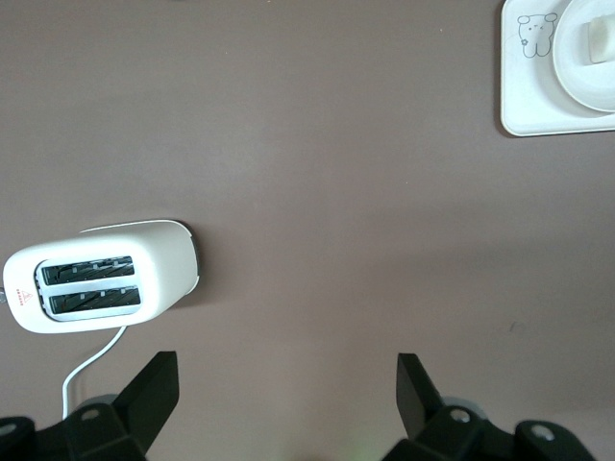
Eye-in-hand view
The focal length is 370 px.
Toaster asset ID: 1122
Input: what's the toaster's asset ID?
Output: 1122
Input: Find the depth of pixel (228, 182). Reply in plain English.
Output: From the lens, pixel (228, 182) is about 0.632 metres away.
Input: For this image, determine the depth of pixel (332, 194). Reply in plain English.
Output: By my estimate, pixel (332, 194) is 0.629 metres from the camera.
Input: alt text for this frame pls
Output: A white toaster and a white tray holding a round plate sit on a plain surface, with two black gripper fingers at the bottom.
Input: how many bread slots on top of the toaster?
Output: Two slots
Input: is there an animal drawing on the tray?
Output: Yes, there's a small cartoon animal drawn on it.
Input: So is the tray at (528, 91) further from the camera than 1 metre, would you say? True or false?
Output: False.
